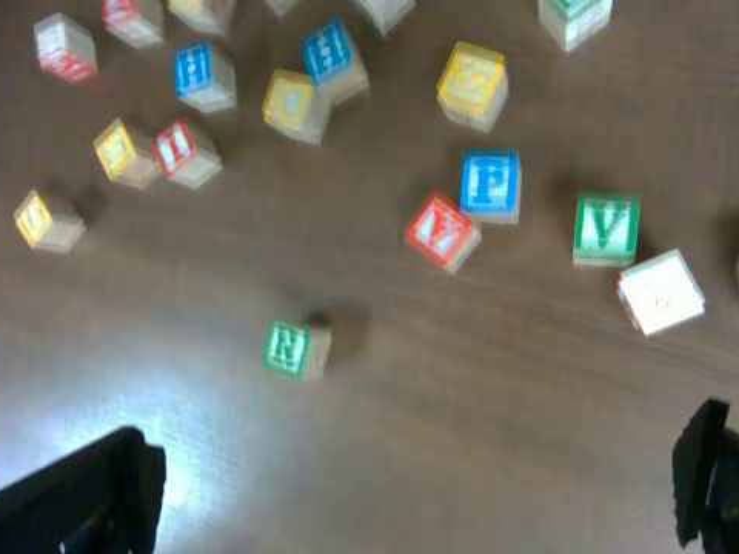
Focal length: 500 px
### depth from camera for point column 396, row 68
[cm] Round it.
34 centimetres

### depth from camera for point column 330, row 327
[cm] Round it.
34 centimetres

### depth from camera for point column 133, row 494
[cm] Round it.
9 centimetres

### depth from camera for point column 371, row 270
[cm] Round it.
33 centimetres

